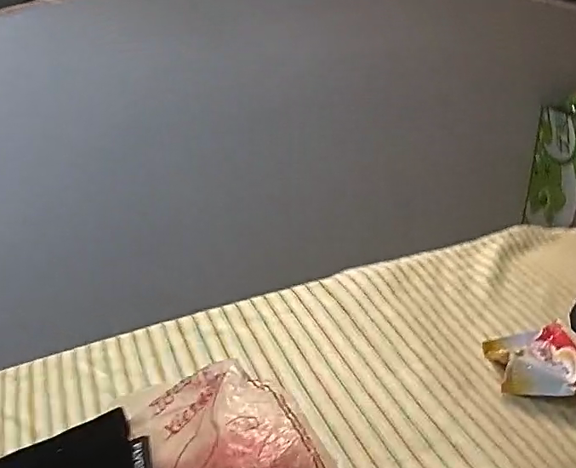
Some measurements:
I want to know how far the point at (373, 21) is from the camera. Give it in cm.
About 59.9 centimetres.

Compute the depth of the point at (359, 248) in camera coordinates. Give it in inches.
About 29.1 inches.

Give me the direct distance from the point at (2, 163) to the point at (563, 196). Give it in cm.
About 79.1 centimetres.

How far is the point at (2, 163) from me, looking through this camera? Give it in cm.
About 49.2 centimetres.

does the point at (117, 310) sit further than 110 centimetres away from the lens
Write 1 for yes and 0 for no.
0

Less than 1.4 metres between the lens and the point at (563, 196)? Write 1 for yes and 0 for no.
1

